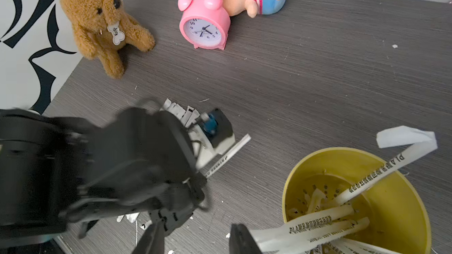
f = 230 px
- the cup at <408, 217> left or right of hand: right
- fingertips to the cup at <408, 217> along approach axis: 8.3 centimetres
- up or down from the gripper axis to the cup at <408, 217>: down
